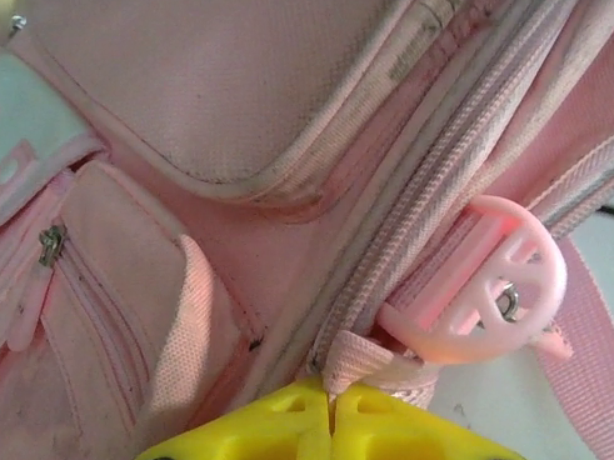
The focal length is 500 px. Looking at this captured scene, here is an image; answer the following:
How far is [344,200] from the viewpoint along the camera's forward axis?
114mm

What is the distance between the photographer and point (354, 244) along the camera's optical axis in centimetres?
9.5

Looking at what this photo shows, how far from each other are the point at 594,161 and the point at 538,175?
0.011 metres

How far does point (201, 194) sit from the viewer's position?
130 mm

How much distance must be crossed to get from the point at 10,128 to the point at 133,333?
5.23 inches

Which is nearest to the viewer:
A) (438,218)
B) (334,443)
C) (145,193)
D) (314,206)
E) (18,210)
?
(334,443)

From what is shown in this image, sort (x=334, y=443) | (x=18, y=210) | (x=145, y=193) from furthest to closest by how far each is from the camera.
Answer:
(x=18, y=210) > (x=145, y=193) > (x=334, y=443)

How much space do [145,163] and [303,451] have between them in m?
0.119

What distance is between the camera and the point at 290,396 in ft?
0.273

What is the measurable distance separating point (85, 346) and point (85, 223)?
0.135ft

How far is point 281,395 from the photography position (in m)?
0.083

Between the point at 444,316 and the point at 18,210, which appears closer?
the point at 444,316

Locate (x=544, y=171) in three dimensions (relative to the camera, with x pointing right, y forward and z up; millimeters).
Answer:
(48, 98, 12)

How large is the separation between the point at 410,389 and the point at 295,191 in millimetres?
51

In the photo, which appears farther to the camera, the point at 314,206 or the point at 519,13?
the point at 314,206

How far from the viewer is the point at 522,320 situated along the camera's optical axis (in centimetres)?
7.9

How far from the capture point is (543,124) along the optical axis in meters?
0.096

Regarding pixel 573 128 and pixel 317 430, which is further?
pixel 573 128

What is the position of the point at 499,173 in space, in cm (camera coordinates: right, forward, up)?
(3.8, 9.6, 1.1)

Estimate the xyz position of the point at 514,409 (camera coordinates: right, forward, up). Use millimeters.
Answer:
(65, 154, -57)

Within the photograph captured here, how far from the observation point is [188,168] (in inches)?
5.38

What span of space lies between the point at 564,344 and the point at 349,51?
0.102 m

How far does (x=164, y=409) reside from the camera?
103 mm
